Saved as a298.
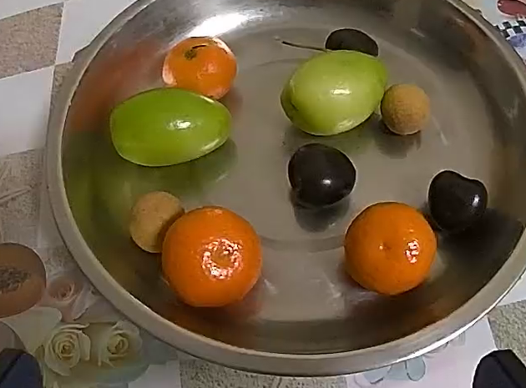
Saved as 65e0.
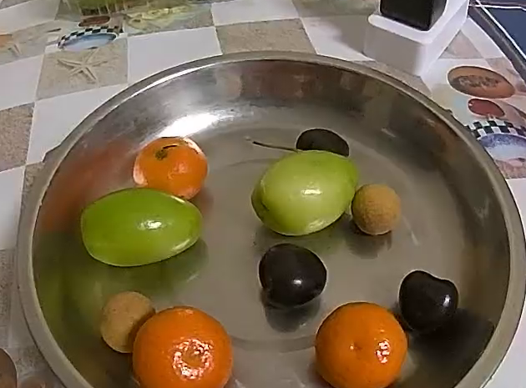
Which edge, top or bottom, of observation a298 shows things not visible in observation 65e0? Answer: Bottom
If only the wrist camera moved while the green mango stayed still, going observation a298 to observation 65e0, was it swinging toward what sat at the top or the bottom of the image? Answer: The top
